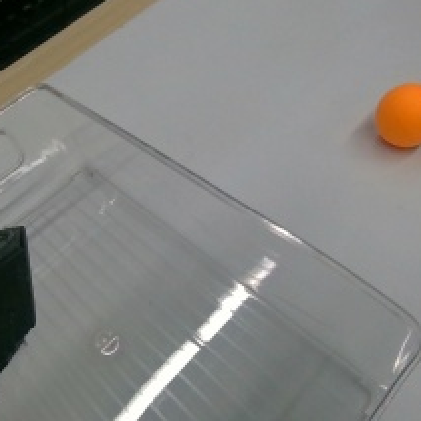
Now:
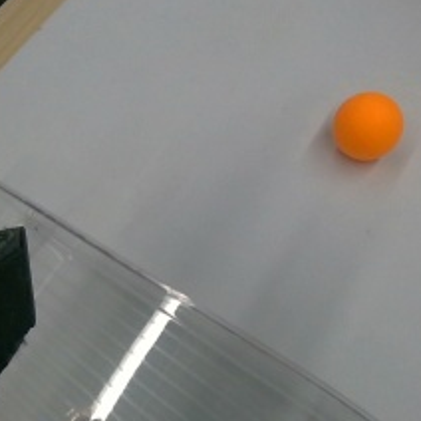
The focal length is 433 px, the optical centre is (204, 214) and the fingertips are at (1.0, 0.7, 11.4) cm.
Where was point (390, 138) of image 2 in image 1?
out of view
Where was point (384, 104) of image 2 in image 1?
out of view
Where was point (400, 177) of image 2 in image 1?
out of view
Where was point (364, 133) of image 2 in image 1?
[405, 121]
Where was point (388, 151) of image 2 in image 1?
out of view
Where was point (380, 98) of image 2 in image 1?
out of view
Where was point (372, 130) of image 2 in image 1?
[413, 118]
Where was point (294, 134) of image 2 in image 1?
[339, 124]
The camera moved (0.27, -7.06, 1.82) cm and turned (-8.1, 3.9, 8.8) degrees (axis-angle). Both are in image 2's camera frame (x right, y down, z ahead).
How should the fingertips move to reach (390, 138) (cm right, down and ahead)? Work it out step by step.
Same point in image 1: out of view, so can't triangulate
Estimated depth ≈ 24.7 cm
Right of the camera = (x − centre x) × depth / focal length = (390 − 204) × 24.7 / 433 = 10.6 cm
Down from the camera = (y − centre y) × depth / focal length = (138 − 214) × 24.7 / 433 = -4.3 cm
From the fingertips = (right, down, depth) − fingertips = (10.6, -4.3, 24.7) − (1.0, 0.7, 11.4) = (9.6, -5.0, 13.3) cm
Between the fingers? no
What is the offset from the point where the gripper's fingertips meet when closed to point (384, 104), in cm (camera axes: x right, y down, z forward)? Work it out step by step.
Same point in image 1: out of view, so can't triangulate
Estimated depth ≈ 24.9 cm
Right of the camera = (x − centre x) × depth / focal length = (384 − 204) × 24.9 / 433 = 10.4 cm
Down from the camera = (y − centre y) × depth / focal length = (104 − 214) × 24.9 / 433 = -6.3 cm
From the fingertips = (right, down, depth) − fingertips = (10.4, -6.3, 24.9) − (1.0, 0.7, 11.4) = (9.4, -7.0, 13.5) cm
Between the fingers? no
